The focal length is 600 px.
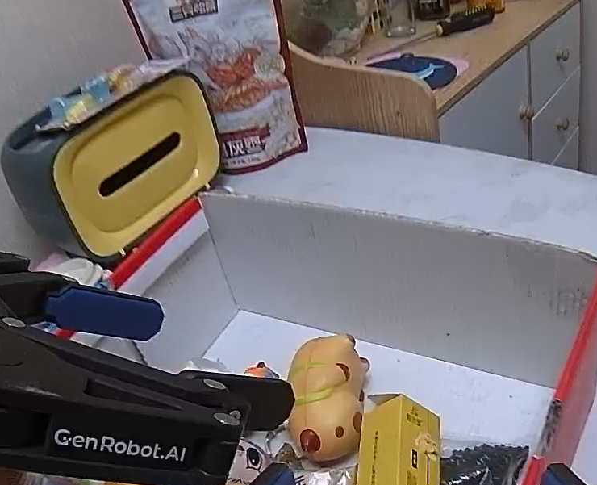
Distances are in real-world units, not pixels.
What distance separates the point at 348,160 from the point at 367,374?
301mm

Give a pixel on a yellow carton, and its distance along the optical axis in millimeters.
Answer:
(397, 480), 261 millimeters

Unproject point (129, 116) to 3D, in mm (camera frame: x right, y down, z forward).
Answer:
(-158, -118, 538)

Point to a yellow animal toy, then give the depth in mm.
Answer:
(328, 399), 328 mm

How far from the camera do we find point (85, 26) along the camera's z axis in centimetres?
66.3

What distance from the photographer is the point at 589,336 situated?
241mm

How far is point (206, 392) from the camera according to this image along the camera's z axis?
163mm

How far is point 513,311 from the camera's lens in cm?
32.2

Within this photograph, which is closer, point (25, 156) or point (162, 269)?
point (162, 269)

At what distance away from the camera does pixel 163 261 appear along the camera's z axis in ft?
1.296

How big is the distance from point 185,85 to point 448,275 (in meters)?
0.351

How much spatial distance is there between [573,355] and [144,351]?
0.272m

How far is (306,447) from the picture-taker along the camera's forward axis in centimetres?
32.0

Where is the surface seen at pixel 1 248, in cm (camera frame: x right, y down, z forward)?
(-34.5, -0.4, 63.9)

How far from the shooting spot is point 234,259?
439 mm

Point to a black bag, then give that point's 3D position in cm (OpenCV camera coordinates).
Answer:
(478, 472), at (8.9, 11.6, 28.0)

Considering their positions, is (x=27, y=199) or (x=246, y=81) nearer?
(x=27, y=199)

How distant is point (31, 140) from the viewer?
551 millimetres

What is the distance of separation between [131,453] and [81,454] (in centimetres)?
1.3
